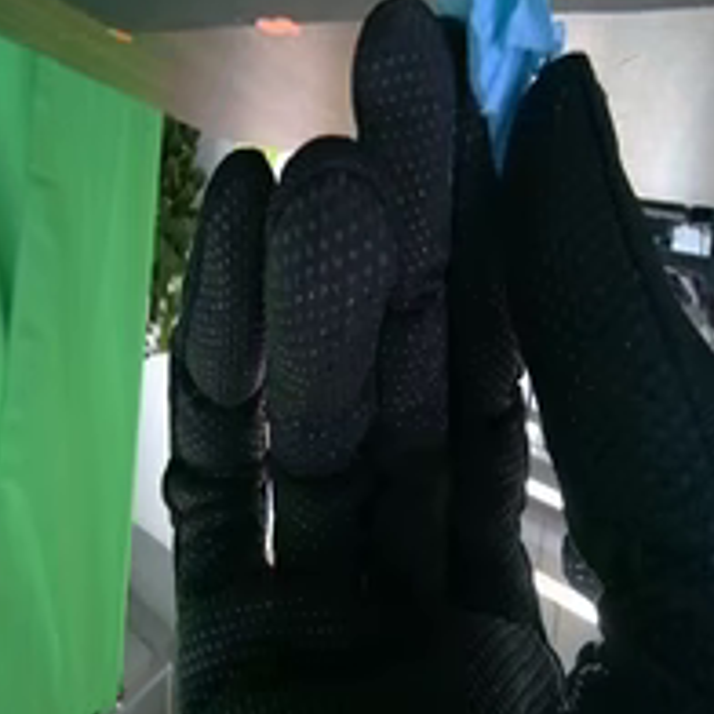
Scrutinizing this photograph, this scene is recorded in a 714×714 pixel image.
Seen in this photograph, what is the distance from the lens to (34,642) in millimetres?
1101

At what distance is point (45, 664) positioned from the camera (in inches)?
44.68

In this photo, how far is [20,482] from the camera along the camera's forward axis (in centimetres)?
103.3

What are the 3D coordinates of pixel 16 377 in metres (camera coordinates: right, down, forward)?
(-0.842, 0.028, 1.002)

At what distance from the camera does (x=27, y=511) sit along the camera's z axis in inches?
41.57

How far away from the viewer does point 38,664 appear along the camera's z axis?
3.667 feet

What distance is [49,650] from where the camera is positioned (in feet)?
3.733

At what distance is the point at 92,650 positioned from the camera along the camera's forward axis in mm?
1251

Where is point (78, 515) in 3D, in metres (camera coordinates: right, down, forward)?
(-0.807, 0.258, 1.181)

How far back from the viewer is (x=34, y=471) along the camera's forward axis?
1063 mm

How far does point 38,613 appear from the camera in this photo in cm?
110.5
